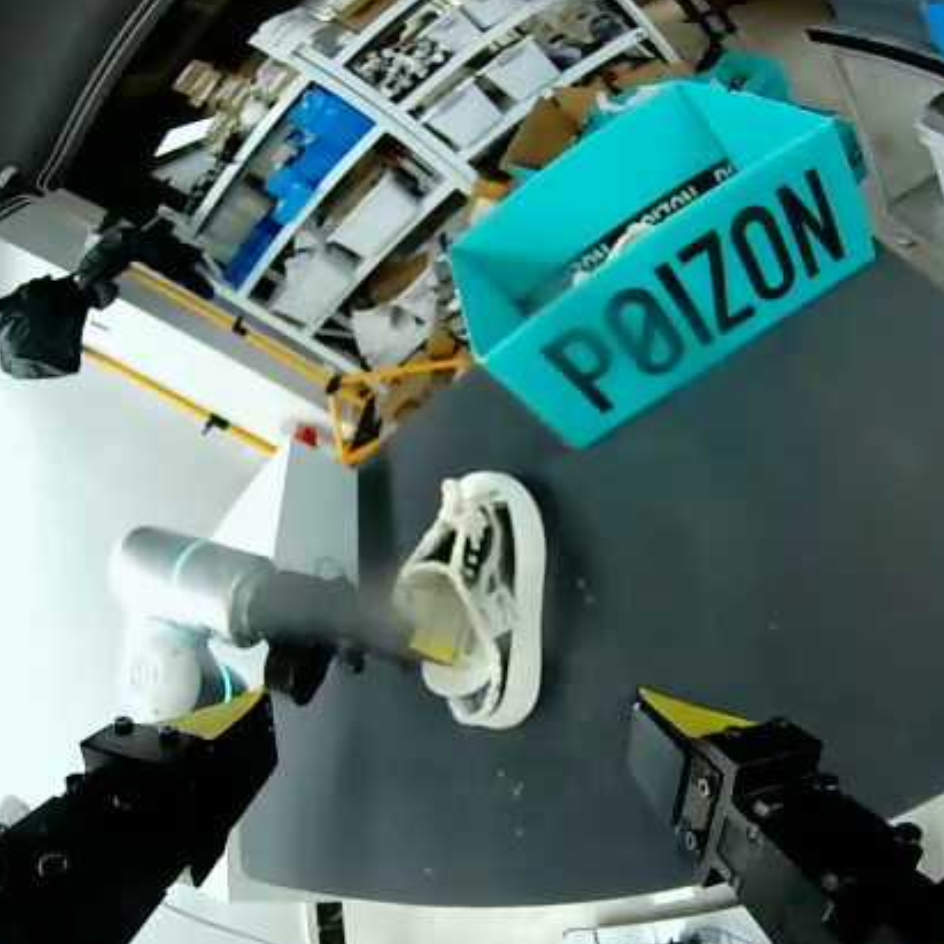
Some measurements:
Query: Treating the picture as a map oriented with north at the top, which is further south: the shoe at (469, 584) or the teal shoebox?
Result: The shoe
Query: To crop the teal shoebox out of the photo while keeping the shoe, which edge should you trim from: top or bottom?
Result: Top
